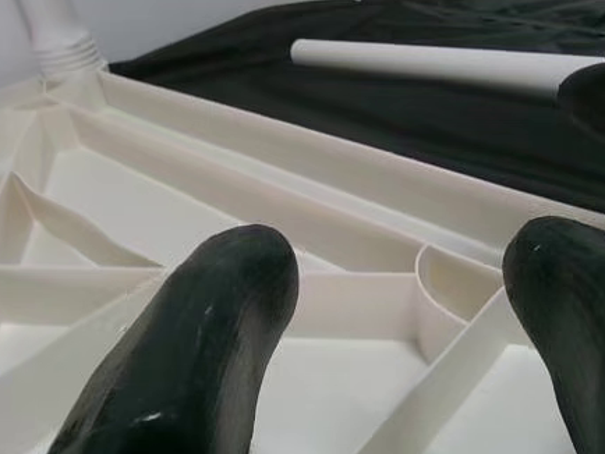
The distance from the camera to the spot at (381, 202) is 28.8 centimeters.
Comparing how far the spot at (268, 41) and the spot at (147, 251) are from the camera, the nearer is the spot at (147, 251).
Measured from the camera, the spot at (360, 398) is 18.3 centimeters away.
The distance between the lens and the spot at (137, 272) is 22.5 centimeters.
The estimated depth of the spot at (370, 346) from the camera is 20.4 centimeters.
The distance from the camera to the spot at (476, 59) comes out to 40.4 centimeters.
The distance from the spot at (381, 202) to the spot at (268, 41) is 31.0 centimeters.
